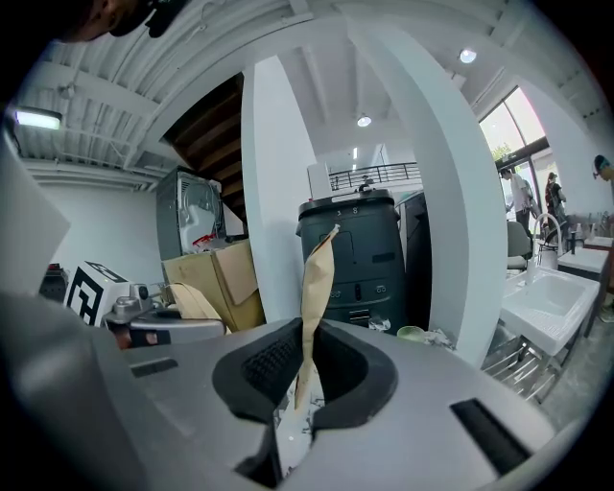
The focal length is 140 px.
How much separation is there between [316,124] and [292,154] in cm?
433.6

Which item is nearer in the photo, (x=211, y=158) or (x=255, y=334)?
(x=255, y=334)

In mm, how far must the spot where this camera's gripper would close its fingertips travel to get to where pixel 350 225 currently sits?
622

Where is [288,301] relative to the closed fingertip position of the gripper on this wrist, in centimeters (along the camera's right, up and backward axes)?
(-12.1, -29.3, -74.4)

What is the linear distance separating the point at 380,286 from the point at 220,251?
755 mm

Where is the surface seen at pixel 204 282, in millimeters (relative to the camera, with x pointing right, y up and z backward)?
(-477, -170, -568)

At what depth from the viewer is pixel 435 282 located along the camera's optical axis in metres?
0.508

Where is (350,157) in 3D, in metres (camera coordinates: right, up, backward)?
(1.595, 3.379, -4.978)

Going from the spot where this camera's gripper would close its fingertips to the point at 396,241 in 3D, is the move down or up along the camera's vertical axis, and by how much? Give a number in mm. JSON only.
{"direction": "up", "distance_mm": 74}

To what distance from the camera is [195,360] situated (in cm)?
3.9

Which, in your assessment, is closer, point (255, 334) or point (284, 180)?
point (255, 334)

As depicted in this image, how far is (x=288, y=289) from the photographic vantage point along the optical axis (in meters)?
0.880

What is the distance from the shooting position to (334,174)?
17.152 feet

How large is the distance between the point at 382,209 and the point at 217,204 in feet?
5.150

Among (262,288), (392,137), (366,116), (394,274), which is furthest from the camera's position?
(392,137)

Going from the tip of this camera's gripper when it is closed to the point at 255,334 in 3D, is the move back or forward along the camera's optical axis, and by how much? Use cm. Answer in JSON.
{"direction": "back", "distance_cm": 2.8}

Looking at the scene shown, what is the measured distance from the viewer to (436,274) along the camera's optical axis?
1.635 feet

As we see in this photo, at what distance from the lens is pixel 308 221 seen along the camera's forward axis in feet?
2.429

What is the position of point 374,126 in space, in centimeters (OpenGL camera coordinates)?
(232.5, 424.8, -403.3)

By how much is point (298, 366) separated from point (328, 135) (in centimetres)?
599.9

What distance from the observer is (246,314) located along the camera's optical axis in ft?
2.176

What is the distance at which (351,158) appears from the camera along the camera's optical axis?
499.1cm

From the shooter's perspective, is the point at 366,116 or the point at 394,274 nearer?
the point at 394,274

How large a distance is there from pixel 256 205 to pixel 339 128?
215.93 inches

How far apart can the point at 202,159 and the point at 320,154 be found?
4454 millimetres

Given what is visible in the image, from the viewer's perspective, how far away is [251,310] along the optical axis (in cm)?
70.6

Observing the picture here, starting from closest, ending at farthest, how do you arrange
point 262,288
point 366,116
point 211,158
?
point 262,288, point 211,158, point 366,116
